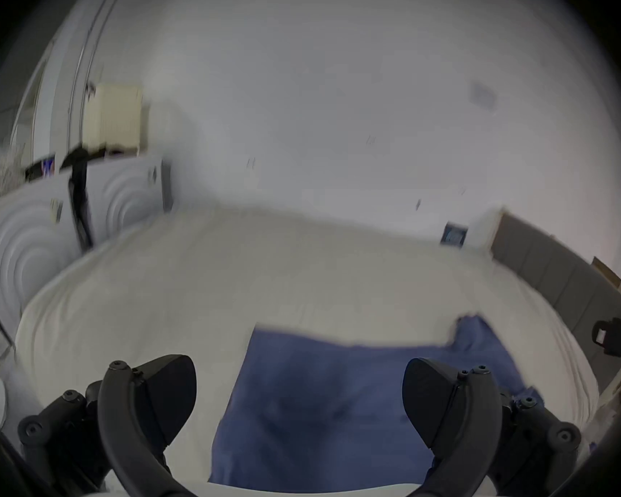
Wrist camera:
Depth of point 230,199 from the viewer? 119.1 centimetres
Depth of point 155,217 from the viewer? 83.0 centimetres
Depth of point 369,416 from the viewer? 24.0 centimetres
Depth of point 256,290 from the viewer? 48.3 centimetres
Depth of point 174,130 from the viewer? 103.3 centimetres
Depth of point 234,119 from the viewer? 99.3 centimetres
